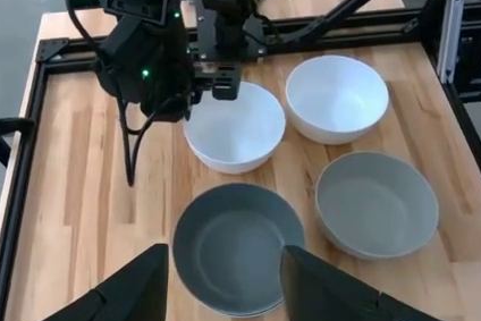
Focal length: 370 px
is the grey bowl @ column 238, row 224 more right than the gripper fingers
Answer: yep
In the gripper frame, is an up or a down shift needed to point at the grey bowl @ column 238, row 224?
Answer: down
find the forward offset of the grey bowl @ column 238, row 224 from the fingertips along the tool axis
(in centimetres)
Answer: 36.4
